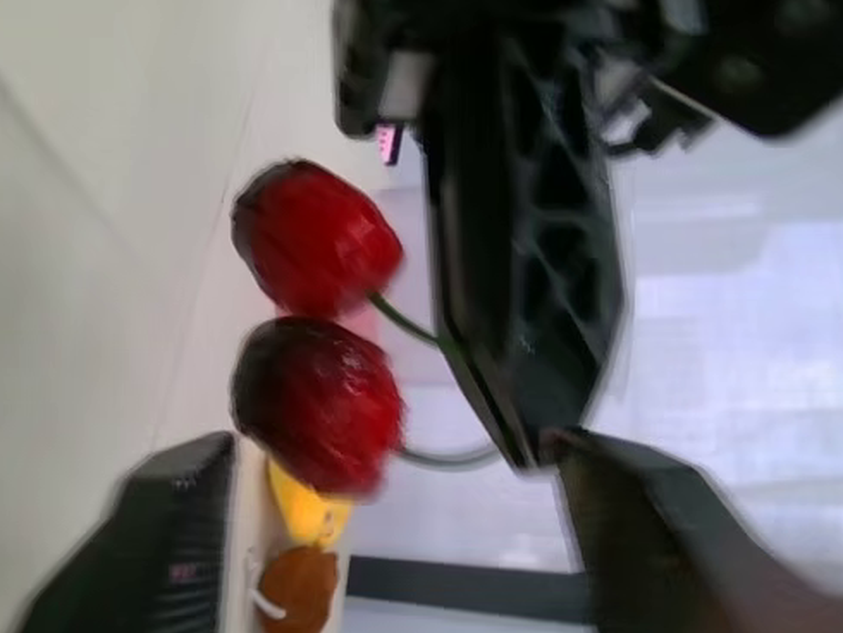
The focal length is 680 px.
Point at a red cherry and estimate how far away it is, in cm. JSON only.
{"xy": [317, 241], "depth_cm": 11.0}
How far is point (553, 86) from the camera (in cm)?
10.5
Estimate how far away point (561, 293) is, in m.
0.102
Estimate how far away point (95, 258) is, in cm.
30.5
